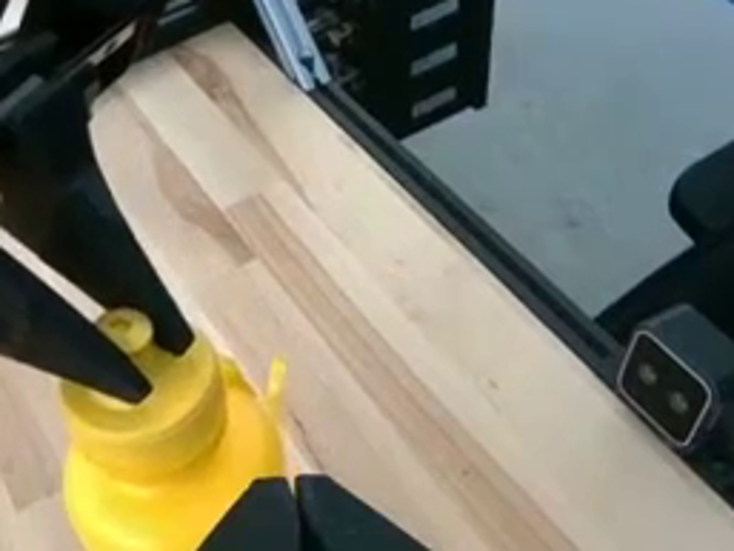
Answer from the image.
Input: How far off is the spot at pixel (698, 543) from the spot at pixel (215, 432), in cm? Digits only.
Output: 24.0
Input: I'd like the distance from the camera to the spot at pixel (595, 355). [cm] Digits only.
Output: 46.9
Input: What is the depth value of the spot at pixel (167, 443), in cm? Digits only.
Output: 24.6
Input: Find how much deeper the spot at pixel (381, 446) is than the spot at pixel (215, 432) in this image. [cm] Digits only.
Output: 18.2
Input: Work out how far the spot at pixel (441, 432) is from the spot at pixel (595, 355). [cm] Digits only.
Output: 8.6
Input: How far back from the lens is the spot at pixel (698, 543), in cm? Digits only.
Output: 40.3
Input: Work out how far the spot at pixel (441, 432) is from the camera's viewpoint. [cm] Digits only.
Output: 44.4
